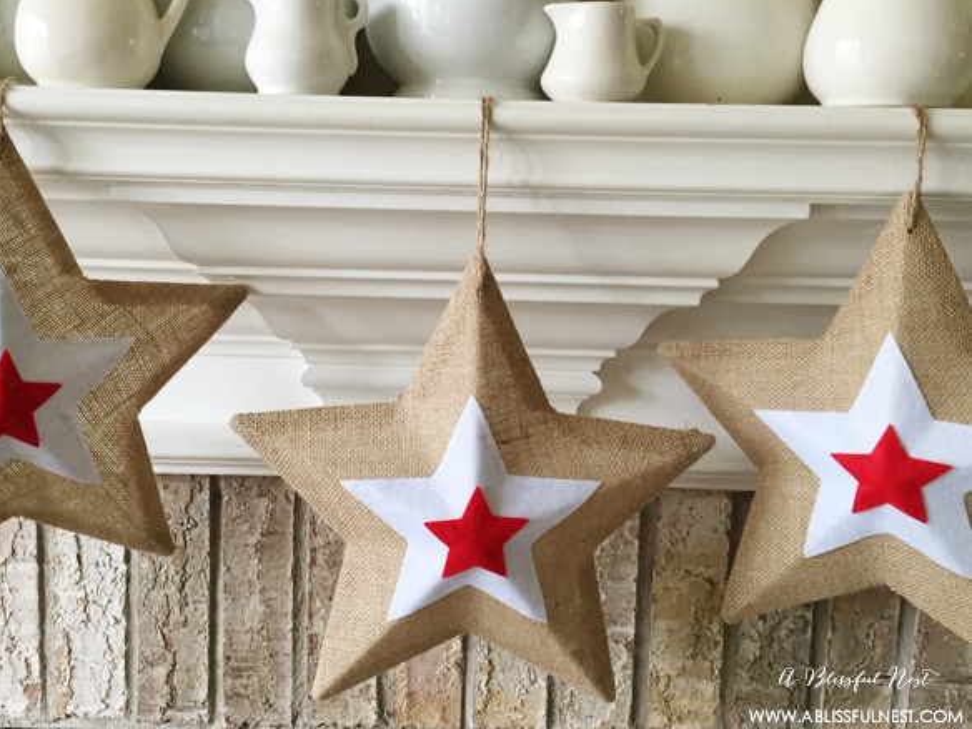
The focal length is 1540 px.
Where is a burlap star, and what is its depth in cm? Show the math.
Pixel: (496, 525)
Opposite edges: (323, 518), (709, 445)
Apparent size = √((709 - 323)² + (518 - 445)²) = 393 px
True size ≈ 25.4 cm
Distance from the camera = focal length × true size / apparent size = 1540 × 25.4 / 393 = 99.5 cm
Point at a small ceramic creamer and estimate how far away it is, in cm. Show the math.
Pixel: (600, 52)
Opposite edges: (545, 69), (663, 32)
Apparent size = √((663 - 545)² + (69 - 32)²) = 124 px
True size ≈ 7.8 cm
Distance from the camera = focal length × true size / apparent size = 1540 × 7.8 / 124 = 96.9 cm
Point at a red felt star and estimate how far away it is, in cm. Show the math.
Pixel: (891, 476)
Opposite edges: (833, 455), (922, 486)
Apparent size = √((922 - 833)² + (486 - 455)²) = 94 px
True size ≈ 6.1 cm
Distance from the camera = focal length × true size / apparent size = 1540 × 6.1 / 94 = 99.9 cm
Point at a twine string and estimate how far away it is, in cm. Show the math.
Pixel: (483, 173)
Opposite edges: (481, 255), (485, 97)
Apparent size = √((485 - 481)² + (255 - 97)²) = 158 px
True size ≈ 9.7 cm
Distance from the camera = focal length × true size / apparent size = 1540 × 9.7 / 158 = 94.5 cm
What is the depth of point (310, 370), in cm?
112.0
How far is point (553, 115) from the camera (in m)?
0.95
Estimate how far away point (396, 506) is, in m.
0.99
